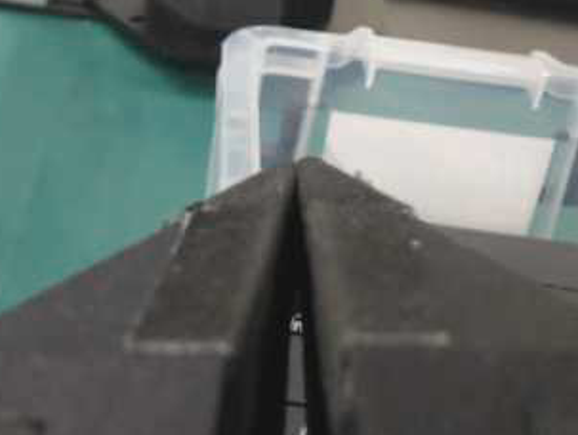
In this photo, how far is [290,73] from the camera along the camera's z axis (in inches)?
18.88

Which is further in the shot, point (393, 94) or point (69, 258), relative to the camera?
point (69, 258)

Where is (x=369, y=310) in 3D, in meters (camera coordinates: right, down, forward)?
(0.006, 0.007, 0.097)

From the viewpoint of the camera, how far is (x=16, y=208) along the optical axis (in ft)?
1.97

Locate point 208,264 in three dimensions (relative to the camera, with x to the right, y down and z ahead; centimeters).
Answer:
(-0.8, 0.4, 11.7)

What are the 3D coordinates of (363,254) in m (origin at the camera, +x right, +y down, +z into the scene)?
(0.007, 0.004, 0.118)

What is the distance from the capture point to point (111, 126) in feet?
2.23

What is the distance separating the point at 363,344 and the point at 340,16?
2.240 feet

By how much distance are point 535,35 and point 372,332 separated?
0.78 metres

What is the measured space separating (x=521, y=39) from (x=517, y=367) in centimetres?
76.8

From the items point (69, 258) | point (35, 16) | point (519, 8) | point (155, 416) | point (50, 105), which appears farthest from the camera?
point (519, 8)

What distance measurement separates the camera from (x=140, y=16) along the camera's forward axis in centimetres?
74.0

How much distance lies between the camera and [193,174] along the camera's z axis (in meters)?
0.65

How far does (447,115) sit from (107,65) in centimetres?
29.9

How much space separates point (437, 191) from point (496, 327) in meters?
0.42

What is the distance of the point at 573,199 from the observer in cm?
52.3

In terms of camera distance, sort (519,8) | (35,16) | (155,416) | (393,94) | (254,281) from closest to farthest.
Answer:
1. (155,416)
2. (254,281)
3. (393,94)
4. (35,16)
5. (519,8)

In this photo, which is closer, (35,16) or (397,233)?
(397,233)

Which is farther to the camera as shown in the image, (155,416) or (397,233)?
(397,233)

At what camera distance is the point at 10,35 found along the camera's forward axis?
0.75m

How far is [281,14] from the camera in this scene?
2.320 feet

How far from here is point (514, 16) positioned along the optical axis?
2.840 ft

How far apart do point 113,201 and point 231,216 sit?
0.49 meters
